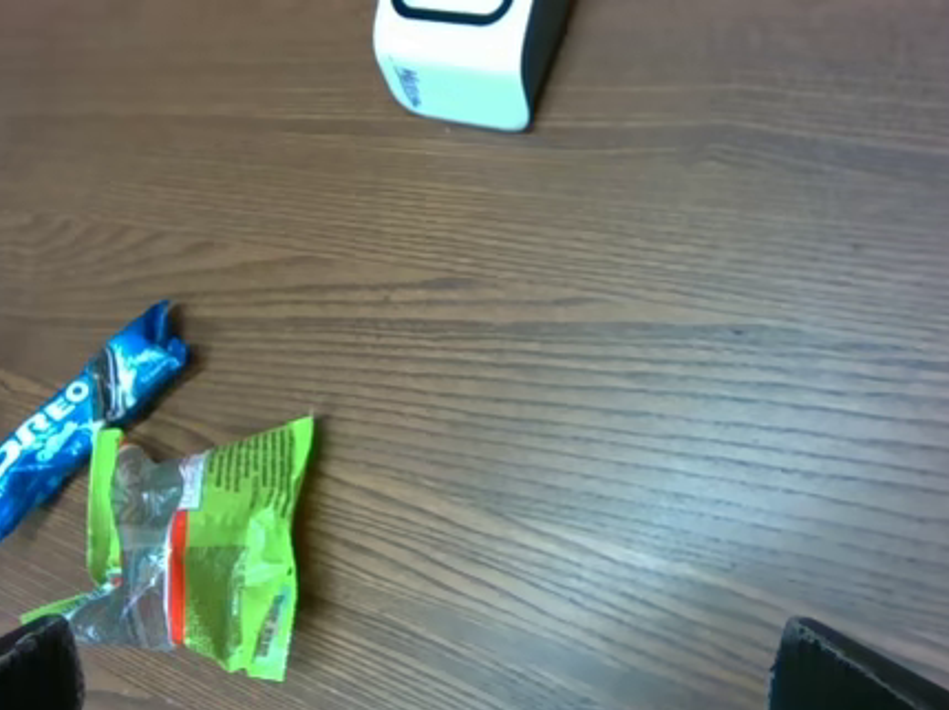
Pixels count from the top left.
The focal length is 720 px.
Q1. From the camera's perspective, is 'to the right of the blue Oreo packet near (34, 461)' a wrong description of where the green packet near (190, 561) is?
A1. No.

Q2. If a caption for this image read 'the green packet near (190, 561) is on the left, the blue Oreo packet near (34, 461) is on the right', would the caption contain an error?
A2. Yes.

